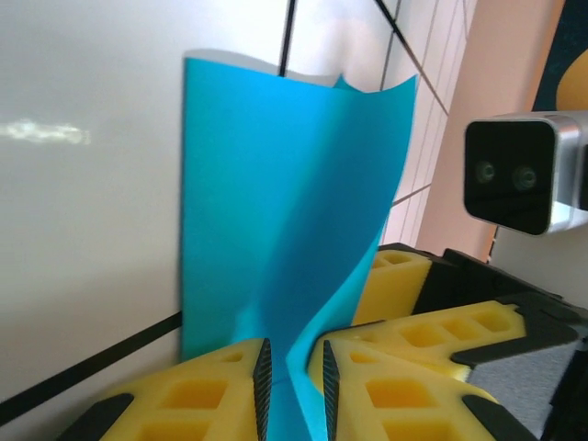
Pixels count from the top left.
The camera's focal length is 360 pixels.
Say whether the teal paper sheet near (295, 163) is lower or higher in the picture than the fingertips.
Higher.
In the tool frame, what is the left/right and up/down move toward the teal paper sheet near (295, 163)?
0.1 centimetres left, 4.3 centimetres up.
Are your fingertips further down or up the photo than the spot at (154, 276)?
Down.
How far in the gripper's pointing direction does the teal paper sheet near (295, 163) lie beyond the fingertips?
2.7 centimetres forward.
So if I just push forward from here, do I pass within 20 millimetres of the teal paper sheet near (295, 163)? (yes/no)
no
